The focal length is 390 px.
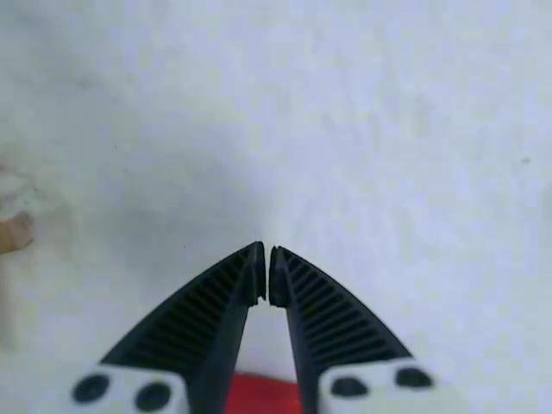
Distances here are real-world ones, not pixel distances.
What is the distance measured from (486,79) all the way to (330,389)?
93 mm

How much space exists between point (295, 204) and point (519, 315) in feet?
0.29

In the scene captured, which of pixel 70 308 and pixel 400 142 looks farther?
pixel 70 308

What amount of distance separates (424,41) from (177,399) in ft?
0.35

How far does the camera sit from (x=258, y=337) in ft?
0.49

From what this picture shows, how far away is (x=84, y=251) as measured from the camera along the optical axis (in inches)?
5.48

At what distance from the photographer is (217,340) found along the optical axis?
91 mm

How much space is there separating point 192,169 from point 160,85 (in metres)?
0.03

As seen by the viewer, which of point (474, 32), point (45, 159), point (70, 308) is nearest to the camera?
point (474, 32)

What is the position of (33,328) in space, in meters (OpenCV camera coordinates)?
(-0.099, 0.048, 0.153)

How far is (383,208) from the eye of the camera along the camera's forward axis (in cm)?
12.7

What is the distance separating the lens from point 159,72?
11.5 centimetres

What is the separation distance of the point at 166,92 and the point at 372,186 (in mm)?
70

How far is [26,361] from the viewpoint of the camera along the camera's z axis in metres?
0.16

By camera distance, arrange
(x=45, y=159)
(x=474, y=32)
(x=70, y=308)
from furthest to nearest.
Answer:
(x=70, y=308) > (x=45, y=159) > (x=474, y=32)

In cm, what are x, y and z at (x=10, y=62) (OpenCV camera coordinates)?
(-8.3, -4.4, 11.7)

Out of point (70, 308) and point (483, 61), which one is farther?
point (70, 308)

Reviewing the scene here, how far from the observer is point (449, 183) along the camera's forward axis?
0.12m

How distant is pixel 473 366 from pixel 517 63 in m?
0.11

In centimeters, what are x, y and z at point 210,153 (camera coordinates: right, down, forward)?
(-2.4, -1.7, 12.4)

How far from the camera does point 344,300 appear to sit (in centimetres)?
10.3

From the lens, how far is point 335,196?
0.415ft

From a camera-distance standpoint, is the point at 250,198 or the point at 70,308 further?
the point at 70,308
